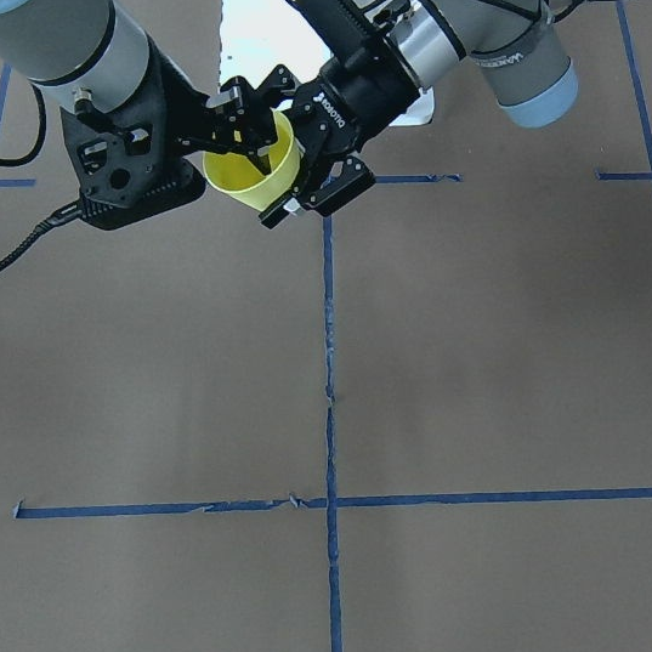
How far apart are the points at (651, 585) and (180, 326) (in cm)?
55.6
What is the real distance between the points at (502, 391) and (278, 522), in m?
0.272
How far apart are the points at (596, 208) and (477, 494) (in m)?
0.394
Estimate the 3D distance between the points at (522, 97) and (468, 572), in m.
0.452
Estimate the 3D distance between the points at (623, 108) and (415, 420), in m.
0.512
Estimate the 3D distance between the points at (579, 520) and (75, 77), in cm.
59.5
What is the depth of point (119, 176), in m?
0.550
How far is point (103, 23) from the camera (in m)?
0.501
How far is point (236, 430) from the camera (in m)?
0.860
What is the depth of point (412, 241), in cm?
96.8
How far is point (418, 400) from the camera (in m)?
0.888
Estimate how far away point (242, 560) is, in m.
0.809
